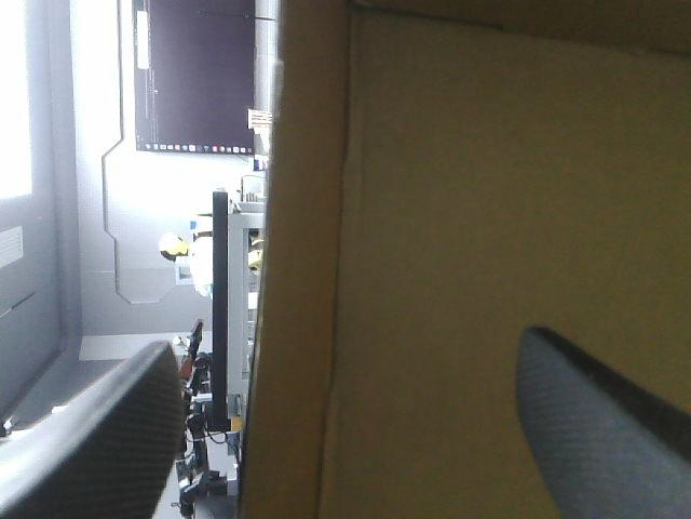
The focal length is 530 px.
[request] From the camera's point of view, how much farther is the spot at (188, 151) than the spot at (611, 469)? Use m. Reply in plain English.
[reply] About 5.24m.
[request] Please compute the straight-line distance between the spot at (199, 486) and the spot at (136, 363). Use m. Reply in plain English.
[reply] About 2.16m apart.
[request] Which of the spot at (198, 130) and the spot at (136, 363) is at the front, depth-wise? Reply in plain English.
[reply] The spot at (136, 363), it seems.
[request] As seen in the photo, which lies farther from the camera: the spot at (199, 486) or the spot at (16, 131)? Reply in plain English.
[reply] The spot at (16, 131) is the more distant one.
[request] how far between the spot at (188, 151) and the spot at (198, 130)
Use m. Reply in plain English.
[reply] Somewhere around 0.24m.
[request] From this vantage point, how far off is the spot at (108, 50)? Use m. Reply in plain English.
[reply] Its depth is about 4.91m.
